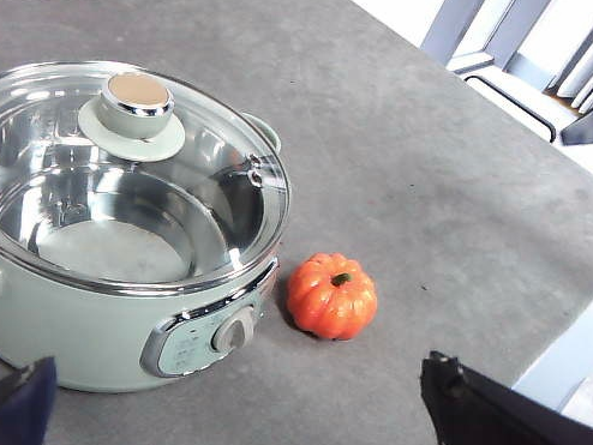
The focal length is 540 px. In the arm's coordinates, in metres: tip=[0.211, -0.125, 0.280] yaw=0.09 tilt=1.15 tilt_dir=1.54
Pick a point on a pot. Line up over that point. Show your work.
Pot: at (111, 206)
Going straight down, the gripper lands: below the picture
Gap right in the picture ≈ -0.066 m
Gap up in the picture ≈ 0.326 m
Picture right, in the arm's axes = (cos(yaw), sin(yaw)) = (cos(0.09), sin(0.09)) = (0.996, 0.090)
Picture up, in the arm's axes = (-sin(yaw), cos(yaw)) = (-0.090, 0.996)
Move = gap right × picture right + gap up × picture up = -0.066 × (0.996, 0.090) + 0.326 × (-0.090, 0.996) = (-0.095, 0.319) m
Target = tip + move = (0.211, -0.125) + (-0.095, 0.319) = (0.116, 0.194) m
Distance to move = √((-0.095)² + 0.319²) = 0.333 m
Lined up already (within 0.02 m)? 0.333 ≥ 0.02, so no
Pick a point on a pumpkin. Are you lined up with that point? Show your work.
Pumpkin: at (333, 296)
Going straight down, the gripper lands: below the picture
Gap right in the picture ≈ 0.140 m
Gap up in the picture ≈ 0.240 m
Picture right, in the arm's axes = (cos(yaw), sin(yaw)) = (cos(0.09), sin(0.09)) = (0.996, 0.090)
Picture up, in the arm's axes = (-sin(yaw), cos(yaw)) = (-0.090, 0.996)
Move = gap right × picture right + gap up × picture up = 0.140 × (0.996, 0.090) + 0.240 × (-0.090, 0.996) = (0.118, 0.252) m
Target = tip + move = (0.211, -0.125) + (0.118, 0.252) = (0.329, 0.127) m
Distance to move = √(0.118² + 0.252²) = 0.278 m
Lined up (within 0.02 m)? 0.278 ≥ 0.02, so no
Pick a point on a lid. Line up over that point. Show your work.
Lid: at (49, 144)
Going straight down, the gripper lands: below the picture
Gap right in the picture ≈ -0.117 m
Gap up in the picture ≈ 0.308 m
Picture right, in the arm's axes = (cos(yaw), sin(yaw)) = (cos(0.09), sin(0.09)) = (0.996, 0.090)
Picture up, in the arm's axes = (-sin(yaw), cos(yaw)) = (-0.090, 0.996)
Move = gap right × picture right + gap up × picture up = -0.117 × (0.996, 0.090) + 0.308 × (-0.090, 0.996) = (-0.144, 0.296) m
Target = tip + move = (0.211, -0.125) + (-0.144, 0.296) = (0.067, 0.171) m
Distance to move = √((-0.144)² + 0.296²) = 0.329 m
Lined up already (within 0.02 m)? 0.329 ≥ 0.02, so no
